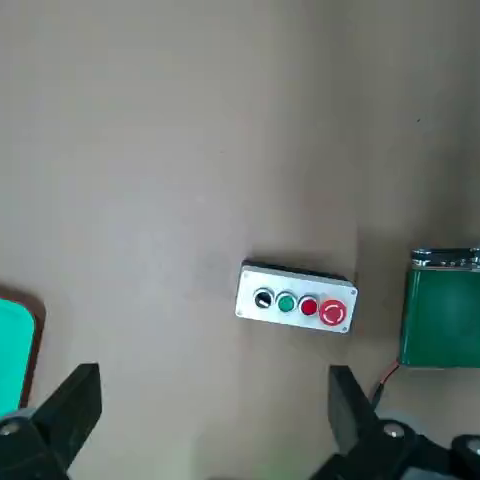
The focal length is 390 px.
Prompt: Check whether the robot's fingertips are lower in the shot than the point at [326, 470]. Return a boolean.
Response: False.

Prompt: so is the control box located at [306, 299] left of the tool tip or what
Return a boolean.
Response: false

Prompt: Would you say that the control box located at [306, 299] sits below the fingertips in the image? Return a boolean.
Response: False.

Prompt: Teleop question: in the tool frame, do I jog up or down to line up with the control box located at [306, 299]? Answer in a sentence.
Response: For pointing at the control box located at [306, 299], the required vertical shift in the gripper frame is down.

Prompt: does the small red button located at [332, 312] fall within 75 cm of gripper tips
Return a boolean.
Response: true

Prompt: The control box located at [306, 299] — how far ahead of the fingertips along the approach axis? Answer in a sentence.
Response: In the pointing direction, the distance still to close between the jaws and the control box located at [306, 299] is 39.9 cm.

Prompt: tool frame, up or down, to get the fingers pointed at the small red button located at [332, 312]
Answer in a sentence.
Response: In gripper coordinates, pointing straight at the small red button located at [332, 312] requires the gripper to move down.

